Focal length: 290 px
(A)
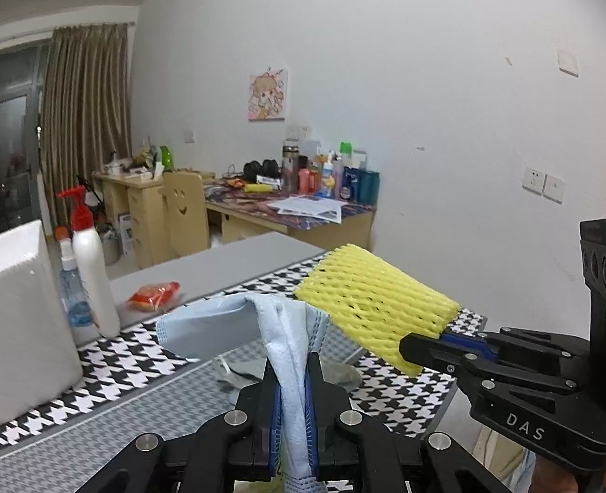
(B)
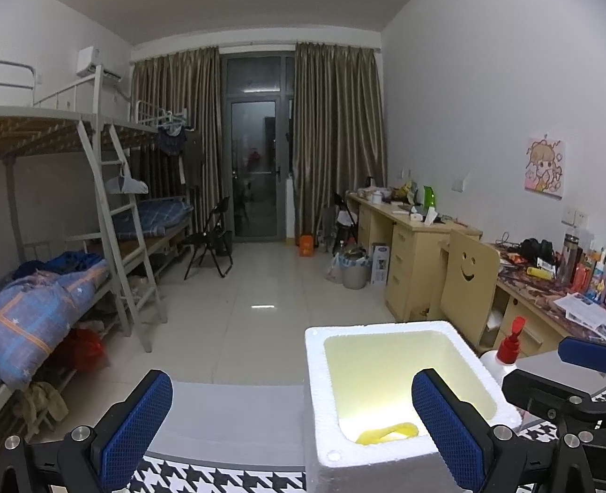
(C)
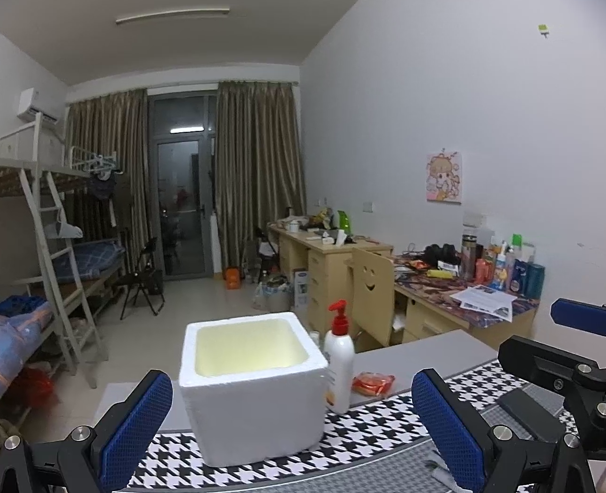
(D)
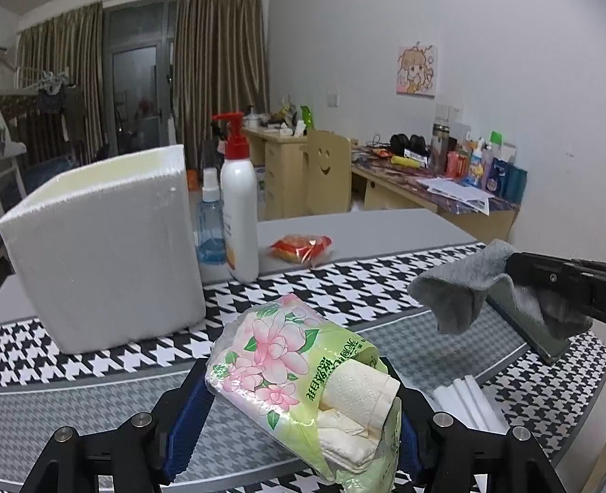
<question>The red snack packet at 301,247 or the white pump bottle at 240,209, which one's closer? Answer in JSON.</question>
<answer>{"estimate": "white pump bottle"}</answer>
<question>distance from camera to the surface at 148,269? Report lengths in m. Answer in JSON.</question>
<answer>{"estimate_m": 0.218}</answer>
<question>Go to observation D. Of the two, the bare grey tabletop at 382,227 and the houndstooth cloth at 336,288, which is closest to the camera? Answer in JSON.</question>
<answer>{"estimate": "houndstooth cloth"}</answer>
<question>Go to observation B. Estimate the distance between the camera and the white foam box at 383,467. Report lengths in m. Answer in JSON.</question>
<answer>{"estimate_m": 0.146}</answer>
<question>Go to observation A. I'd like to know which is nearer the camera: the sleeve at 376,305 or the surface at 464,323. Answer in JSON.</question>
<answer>{"estimate": "sleeve at 376,305"}</answer>
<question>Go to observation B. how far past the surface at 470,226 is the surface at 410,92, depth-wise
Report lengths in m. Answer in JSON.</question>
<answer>{"estimate_m": 0.818}</answer>
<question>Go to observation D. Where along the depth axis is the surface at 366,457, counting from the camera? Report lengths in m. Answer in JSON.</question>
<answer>{"estimate_m": 0.072}</answer>
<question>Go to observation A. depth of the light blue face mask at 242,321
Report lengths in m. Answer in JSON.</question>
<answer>{"estimate_m": 0.119}</answer>
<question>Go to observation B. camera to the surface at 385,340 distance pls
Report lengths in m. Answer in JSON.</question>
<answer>{"estimate_m": 0.299}</answer>
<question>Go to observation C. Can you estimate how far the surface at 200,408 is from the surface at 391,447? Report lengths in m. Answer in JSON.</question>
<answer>{"estimate_m": 0.291}</answer>
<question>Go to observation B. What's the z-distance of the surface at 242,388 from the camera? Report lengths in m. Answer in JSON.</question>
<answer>{"estimate_m": 0.414}</answer>
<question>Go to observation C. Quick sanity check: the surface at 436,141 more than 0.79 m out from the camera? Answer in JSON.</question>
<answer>{"estimate": true}</answer>
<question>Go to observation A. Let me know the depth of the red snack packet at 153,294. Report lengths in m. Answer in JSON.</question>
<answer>{"estimate_m": 0.381}</answer>
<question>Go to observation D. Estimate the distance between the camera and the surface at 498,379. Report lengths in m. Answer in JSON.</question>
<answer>{"estimate_m": 0.223}</answer>
